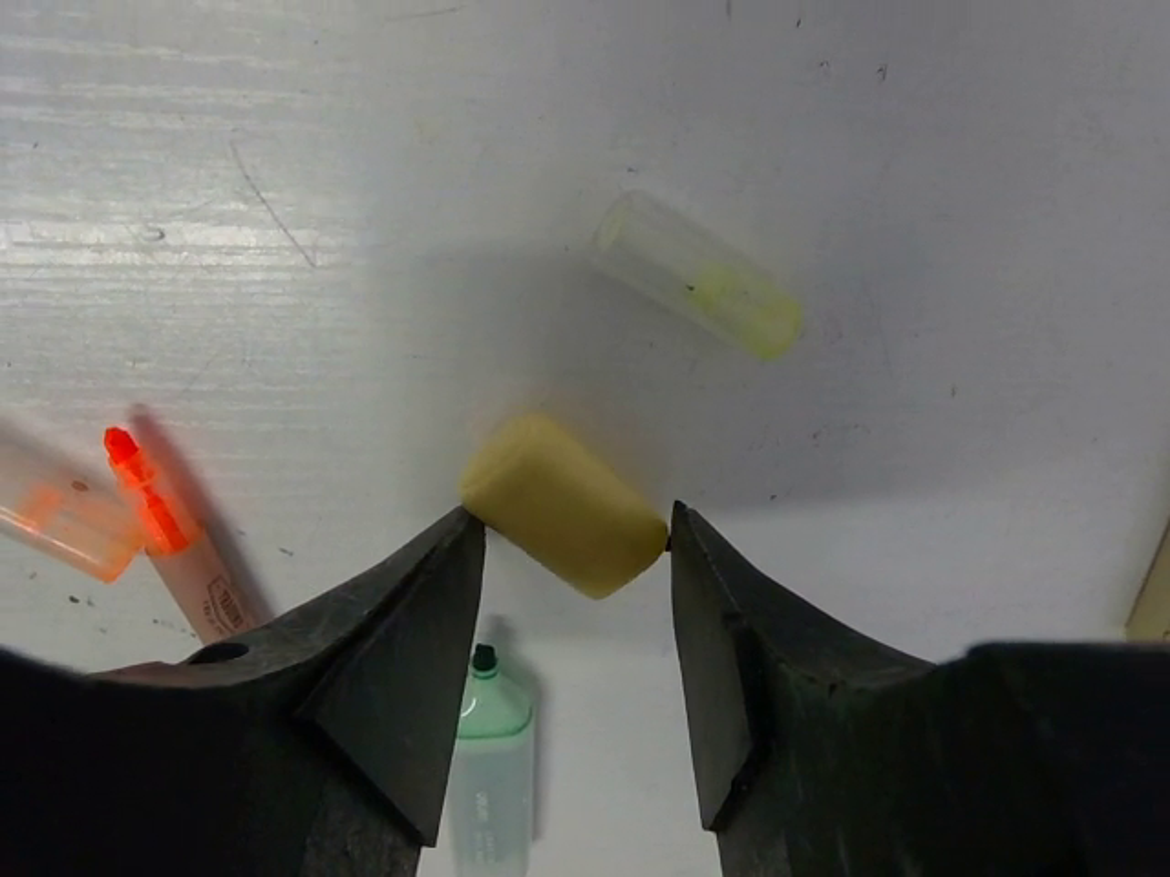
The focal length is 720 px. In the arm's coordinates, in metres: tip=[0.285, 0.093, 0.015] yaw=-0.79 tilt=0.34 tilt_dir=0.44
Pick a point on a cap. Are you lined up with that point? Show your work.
Cap: pixel (648, 245)
Spot straight below the gripper: (574, 523)
Offset right in the picture ≈ 0.015 m
Offset up in the picture ≈ 0.056 m
Picture right, in the arm's axes = (cos(yaw), sin(yaw)) = (cos(-0.79), sin(-0.79)) = (0.704, -0.710)
Picture up, in the arm's axes = (-sin(yaw), cos(yaw)) = (0.710, 0.704)
Move = offset right × picture right + offset up × picture up = 0.015 × (0.704, -0.710) + 0.056 × (0.710, 0.704) = (0.050, 0.029) m
New position = tip + move = (0.285, 0.093) + (0.050, 0.029) = (0.335, 0.122) m
Distance to move = √(0.050² + 0.029²) = 0.058 m
Lined up (within 0.02 m)? 0.058 ≥ 0.02, so no
